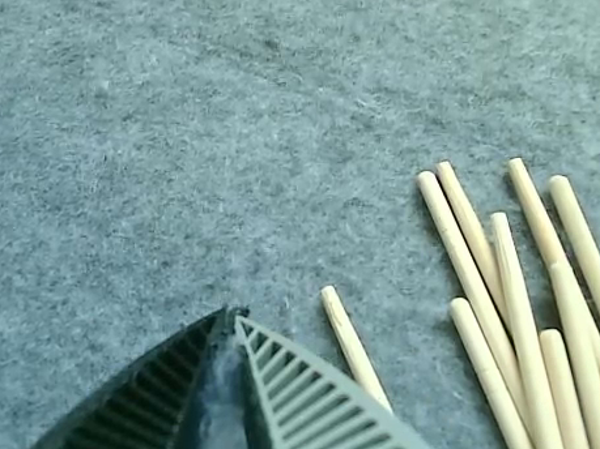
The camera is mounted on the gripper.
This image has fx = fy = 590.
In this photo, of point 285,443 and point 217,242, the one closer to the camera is point 285,443.
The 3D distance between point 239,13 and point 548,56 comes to 10.8 centimeters.
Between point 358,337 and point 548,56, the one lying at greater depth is point 548,56.
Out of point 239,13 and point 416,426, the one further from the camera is point 239,13.
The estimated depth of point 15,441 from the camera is 15.7 centimeters.
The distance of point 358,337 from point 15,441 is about 9.9 centimeters.
